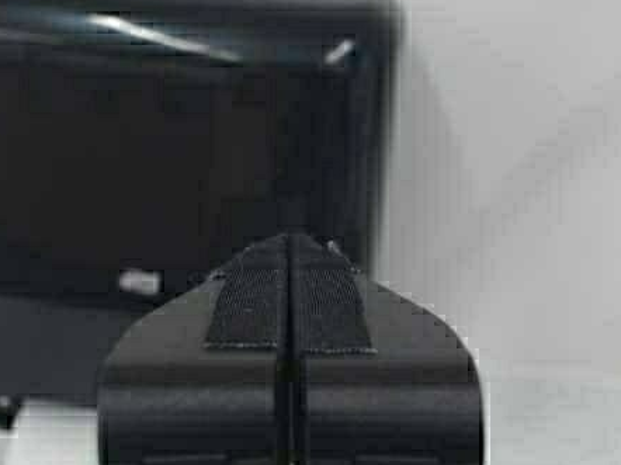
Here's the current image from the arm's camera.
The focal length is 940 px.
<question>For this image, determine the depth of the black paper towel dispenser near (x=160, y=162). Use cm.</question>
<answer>59.0 centimeters</answer>
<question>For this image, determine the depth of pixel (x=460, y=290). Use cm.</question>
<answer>80.7 centimeters</answer>
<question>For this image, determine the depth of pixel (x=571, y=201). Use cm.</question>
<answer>77.1 centimeters</answer>
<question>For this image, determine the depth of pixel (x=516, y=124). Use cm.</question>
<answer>75.0 centimeters</answer>
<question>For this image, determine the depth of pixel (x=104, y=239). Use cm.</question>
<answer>61.3 centimeters</answer>
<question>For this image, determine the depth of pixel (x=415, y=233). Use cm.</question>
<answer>79.0 centimeters</answer>
